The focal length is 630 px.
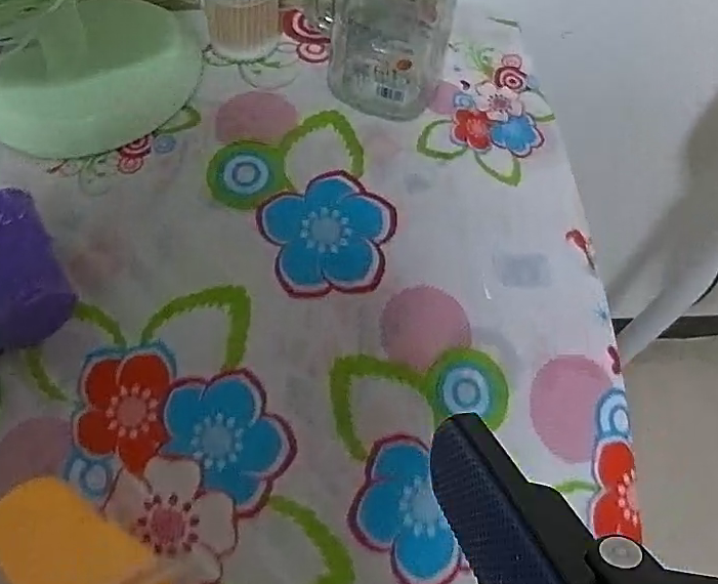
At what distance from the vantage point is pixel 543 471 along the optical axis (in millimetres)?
332

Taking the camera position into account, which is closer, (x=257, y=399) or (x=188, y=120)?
(x=257, y=399)

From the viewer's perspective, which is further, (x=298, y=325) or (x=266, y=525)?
(x=298, y=325)

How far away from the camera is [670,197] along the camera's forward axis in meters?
0.80

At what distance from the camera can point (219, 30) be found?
0.44 meters

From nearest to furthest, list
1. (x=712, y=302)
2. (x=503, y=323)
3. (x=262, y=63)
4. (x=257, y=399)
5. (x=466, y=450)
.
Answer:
1. (x=466, y=450)
2. (x=257, y=399)
3. (x=503, y=323)
4. (x=262, y=63)
5. (x=712, y=302)

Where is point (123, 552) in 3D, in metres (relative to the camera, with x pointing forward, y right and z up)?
(0.235, -0.093, -0.111)

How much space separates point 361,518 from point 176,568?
0.314 ft

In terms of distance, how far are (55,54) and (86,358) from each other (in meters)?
0.23

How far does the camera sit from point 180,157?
0.41 metres

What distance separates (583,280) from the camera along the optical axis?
1.299 ft

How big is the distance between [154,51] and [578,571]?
1.488ft

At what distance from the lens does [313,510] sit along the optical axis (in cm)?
30.9

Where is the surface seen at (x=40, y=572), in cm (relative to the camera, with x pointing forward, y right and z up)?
(22.1, -12.5, -12.1)

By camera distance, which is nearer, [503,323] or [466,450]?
[466,450]

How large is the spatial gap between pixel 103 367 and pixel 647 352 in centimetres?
120.5

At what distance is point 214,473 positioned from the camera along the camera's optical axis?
12.27 inches

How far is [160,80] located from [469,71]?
245 mm

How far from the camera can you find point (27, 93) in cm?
40.2

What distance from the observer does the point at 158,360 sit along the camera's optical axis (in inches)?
13.33

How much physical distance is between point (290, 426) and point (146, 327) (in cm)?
10.1

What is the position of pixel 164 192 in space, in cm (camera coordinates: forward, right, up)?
(39.5, -12.7, 6.6)

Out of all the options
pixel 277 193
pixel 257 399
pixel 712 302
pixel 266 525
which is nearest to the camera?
pixel 266 525
